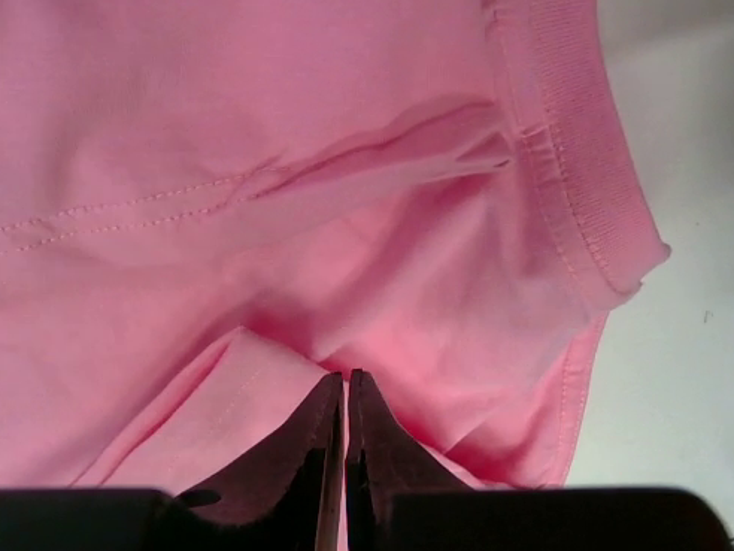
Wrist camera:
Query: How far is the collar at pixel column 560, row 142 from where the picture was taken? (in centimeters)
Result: Its depth is about 15.2 cm.
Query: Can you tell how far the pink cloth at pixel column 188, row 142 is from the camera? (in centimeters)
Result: It's 13.5 cm away.
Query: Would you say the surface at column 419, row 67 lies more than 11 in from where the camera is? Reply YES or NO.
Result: NO.
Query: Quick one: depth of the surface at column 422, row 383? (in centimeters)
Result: Roughly 19.8 cm.
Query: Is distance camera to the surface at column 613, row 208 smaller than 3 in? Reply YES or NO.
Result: NO.
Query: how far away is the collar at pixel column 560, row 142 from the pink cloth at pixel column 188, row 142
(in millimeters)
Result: Roughly 91 mm in a straight line.
